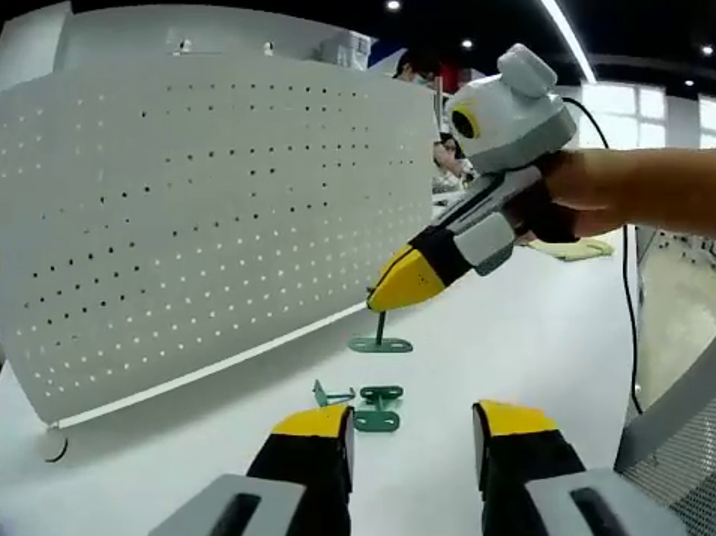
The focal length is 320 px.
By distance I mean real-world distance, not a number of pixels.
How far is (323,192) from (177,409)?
1.085 ft

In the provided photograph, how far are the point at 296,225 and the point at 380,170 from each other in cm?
16.6

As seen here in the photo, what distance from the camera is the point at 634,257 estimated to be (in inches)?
25.33

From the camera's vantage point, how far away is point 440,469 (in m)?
0.222

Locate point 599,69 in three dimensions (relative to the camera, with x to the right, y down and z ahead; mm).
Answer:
(3851, -3325, 3325)

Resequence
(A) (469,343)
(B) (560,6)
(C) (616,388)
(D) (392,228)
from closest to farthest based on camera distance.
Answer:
(C) (616,388) < (A) (469,343) < (D) (392,228) < (B) (560,6)

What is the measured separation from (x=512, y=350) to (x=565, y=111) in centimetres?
31.0

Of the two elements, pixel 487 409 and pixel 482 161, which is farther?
pixel 482 161

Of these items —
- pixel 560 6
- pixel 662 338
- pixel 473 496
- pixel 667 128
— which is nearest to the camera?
pixel 473 496

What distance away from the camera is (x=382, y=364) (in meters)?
0.377

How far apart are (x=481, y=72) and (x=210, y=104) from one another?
220.20 inches

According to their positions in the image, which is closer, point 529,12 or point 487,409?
point 487,409

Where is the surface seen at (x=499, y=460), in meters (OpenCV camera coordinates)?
(0.035, 0.052, 0.067)

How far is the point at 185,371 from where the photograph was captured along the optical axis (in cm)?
33.8

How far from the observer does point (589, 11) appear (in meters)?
2.008

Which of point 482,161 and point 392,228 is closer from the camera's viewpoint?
point 482,161

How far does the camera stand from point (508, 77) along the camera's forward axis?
0.496 ft

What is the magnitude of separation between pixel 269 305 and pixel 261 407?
139 mm

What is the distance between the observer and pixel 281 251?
40.0 cm

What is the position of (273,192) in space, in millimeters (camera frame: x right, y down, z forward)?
(-104, -90, 371)

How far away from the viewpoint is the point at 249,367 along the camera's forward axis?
0.376 metres

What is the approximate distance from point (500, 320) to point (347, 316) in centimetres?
23.8

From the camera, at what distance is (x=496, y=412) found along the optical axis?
0.093 meters
